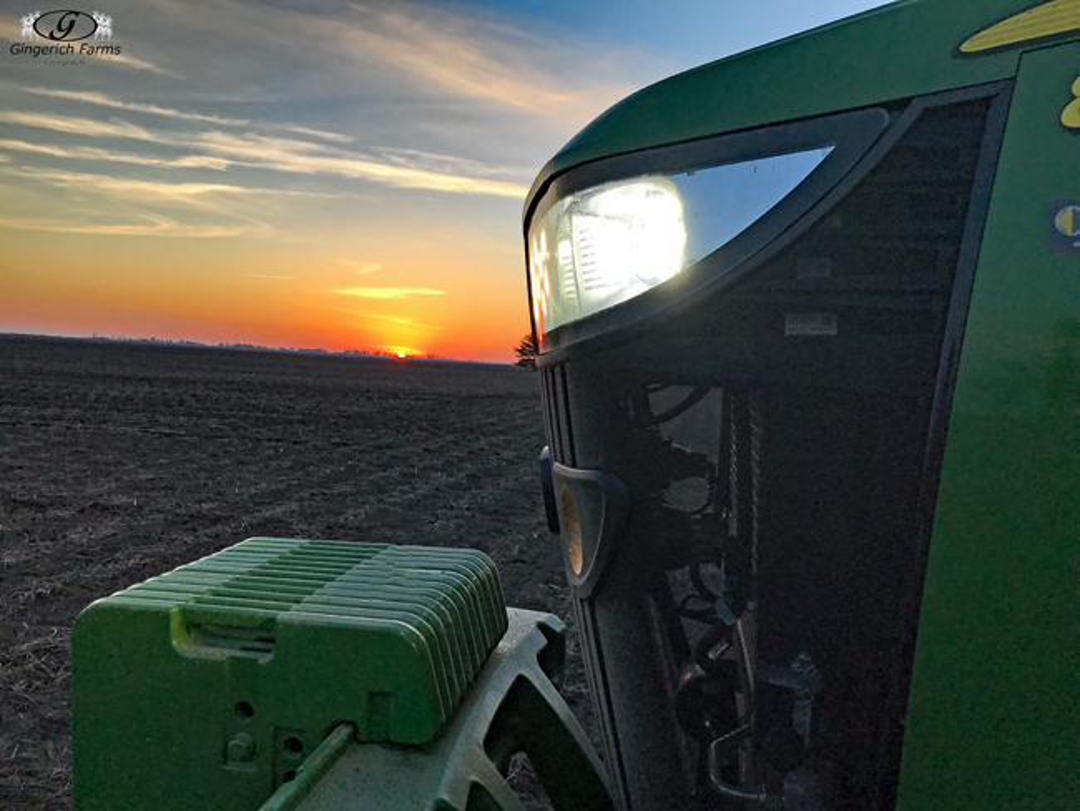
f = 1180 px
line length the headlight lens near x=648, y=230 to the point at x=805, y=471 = 0.36 meters
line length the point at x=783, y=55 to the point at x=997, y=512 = 0.58 meters
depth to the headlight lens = 1.43 meters
